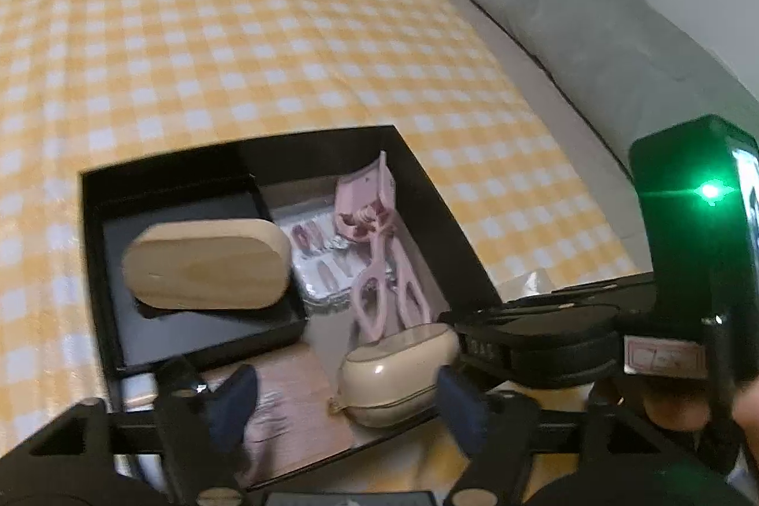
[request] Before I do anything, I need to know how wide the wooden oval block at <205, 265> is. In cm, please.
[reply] It measures about 4.5 cm.
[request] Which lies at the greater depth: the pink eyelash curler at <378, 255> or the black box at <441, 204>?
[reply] The pink eyelash curler, it's more distant.
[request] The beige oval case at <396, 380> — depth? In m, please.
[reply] Somewhere near 0.206 m.
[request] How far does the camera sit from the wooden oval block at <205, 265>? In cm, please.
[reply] The depth is 19.7 cm.
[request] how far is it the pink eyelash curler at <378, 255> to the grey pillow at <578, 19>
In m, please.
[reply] Approximately 0.500 m.
